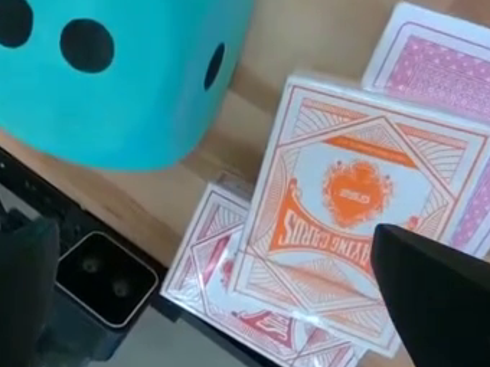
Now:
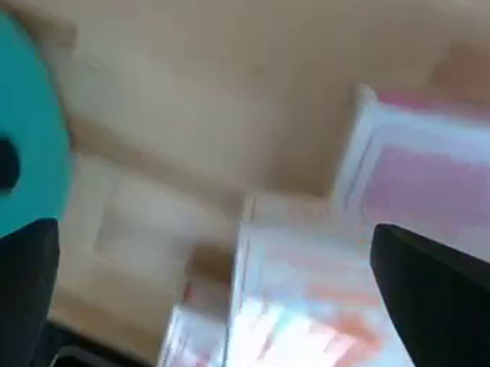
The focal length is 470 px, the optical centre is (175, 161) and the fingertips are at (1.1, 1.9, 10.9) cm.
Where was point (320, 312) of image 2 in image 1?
[340, 162]
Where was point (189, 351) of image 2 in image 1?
[213, 228]
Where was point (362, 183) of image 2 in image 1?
[388, 67]
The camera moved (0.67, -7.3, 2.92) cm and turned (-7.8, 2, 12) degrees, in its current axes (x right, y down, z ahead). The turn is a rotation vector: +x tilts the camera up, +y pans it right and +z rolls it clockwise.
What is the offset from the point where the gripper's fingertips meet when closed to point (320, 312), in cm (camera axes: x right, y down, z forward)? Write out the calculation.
Match in image 1: (340, 162)
Lens distortion: small
Corrected for the turn = (340, 162) rotated by (7.8, -2, -12) degrees = (314, 66)
Shift in y = 66 - 312 = -246 px
Pixels from centre = 66 - 161 = -95 px
Depth = (focal length * move down - pixels from centre * move ahead) / shift = (470 * (-7.3) - (-95) * 2.92) / (-246) = (-3431 - (-277.4)) / (-246) = -3153.6 / (-246) = 12.8 cm
Right of the camera = (x - centre x) * depth / focal length = (320 - 175) * 12.8 / 470 = 3.9 cm
Down from the camera = (y - centre y) * depth / focal length = (312 - 161) * 12.8 / 470 = 4.1 cm
From the fingertips = (right, down, depth) - fingertips = (3.9, 4.1, 12.8) - (1.1, 1.9, 10.9) = (2.8, 2.2, 1.9) cm
Would the fingertips close on that exact spot? no
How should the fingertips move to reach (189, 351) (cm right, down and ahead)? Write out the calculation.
Match in image 1: (213, 228)
Lens distortion: small
Corrected for the turn = (213, 228) rotated by (7.8, -2, -12) degrees = (203, 156)
Shift in y = 156 - 351 = -195 px
Pixels from centre = 156 - 161 = -5 px
Depth = (focal length * move down - pixels from centre * move ahead) / shift = (470 * (-7.3) - (-5) * 2.92) / (-195) = (-3431 - (-14.6)) / (-195) = -3416.4 / (-195) = 17.5 cm
Right of the camera = (x - centre x) * depth / focal length = (189 - 175) * 17.5 / 470 = 0.5 cm
Down from the camera = (y - centre y) * depth / focal length = (351 - 161) * 17.5 / 470 = 7.1 cm
From the fingertips = (right, down, depth) - fingertips = (0.5, 7.1, 17.5) - (1.1, 1.9, 10.9) = (-0.6, 5.2, 6.6) cm
Would the fingertips close on that exact spot? no
